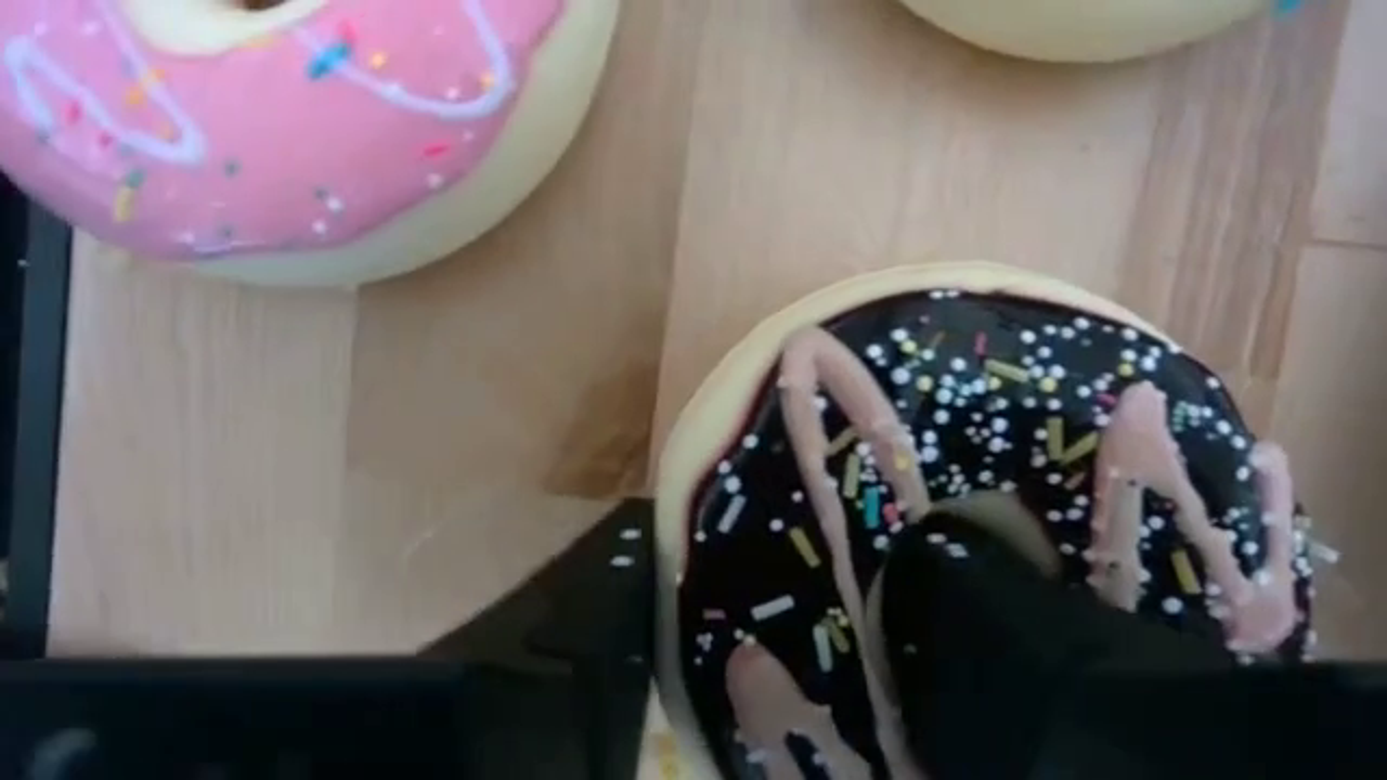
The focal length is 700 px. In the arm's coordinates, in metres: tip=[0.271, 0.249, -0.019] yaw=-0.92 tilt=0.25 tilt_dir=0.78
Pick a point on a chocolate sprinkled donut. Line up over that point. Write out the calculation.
Chocolate sprinkled donut: pixel (978, 499)
Where the gripper would land: (765, 511)
Gap right in the picture ≈ 0.021 m
Gap up in the picture ≈ 0.010 m
Picture right, in the arm's axes = (cos(yaw), sin(yaw)) = (cos(-0.92), sin(-0.92)) = (0.606, -0.796)
Picture up, in the arm's axes = (-sin(yaw), cos(yaw)) = (0.796, 0.606)
Move = gap right · picture right + gap up · picture up = 0.021 · (0.606, -0.796) + 0.010 · (0.796, 0.606) = (0.021, -0.011) m
Goal = tip + move = (0.271, 0.249) + (0.021, -0.011) = (0.292, 0.238) m
Distance to move = √(0.021² + (-0.011)²) = 0.024 m
Lined up already (within 0.02 m)? 0.024 ≥ 0.02, so no
